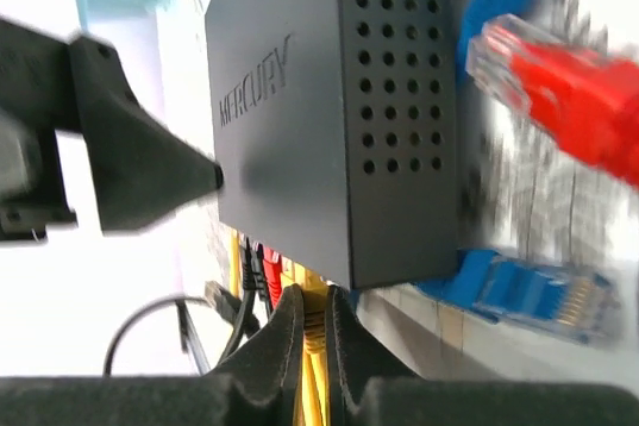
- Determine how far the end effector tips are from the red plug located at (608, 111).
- 4.0 inches.
